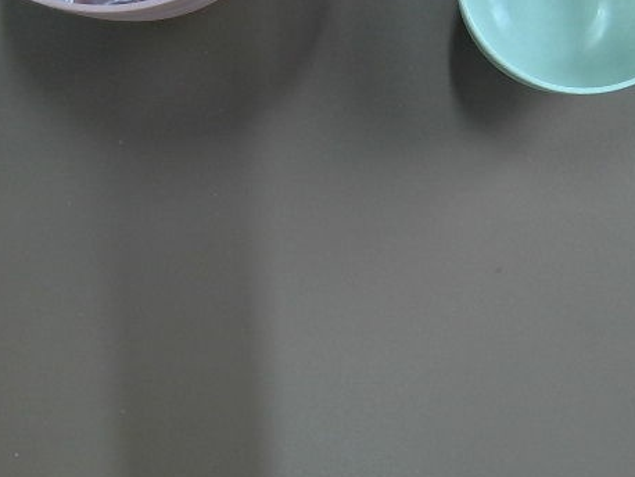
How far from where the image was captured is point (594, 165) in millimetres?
379

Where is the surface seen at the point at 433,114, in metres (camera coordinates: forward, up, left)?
(0.385, 0.075, -0.070)

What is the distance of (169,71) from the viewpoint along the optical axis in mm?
394

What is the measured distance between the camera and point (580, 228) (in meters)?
0.38

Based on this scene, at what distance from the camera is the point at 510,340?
0.39 m

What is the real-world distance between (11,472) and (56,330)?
9.2cm

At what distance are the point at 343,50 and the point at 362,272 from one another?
0.14 metres

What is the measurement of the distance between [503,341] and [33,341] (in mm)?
287

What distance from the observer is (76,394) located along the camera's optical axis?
40.3 centimetres

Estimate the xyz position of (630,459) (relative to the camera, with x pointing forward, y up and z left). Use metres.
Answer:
(0.383, -0.133, -0.188)

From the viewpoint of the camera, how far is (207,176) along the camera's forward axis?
395 mm

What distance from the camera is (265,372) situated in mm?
395

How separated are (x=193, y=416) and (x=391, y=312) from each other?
0.14m

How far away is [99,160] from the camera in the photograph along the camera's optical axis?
398mm

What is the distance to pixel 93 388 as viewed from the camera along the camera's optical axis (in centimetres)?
40.2

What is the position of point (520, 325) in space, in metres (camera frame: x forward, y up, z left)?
(0.385, -0.052, -0.123)

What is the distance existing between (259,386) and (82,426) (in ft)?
0.37

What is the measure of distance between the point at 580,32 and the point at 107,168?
11.71 inches
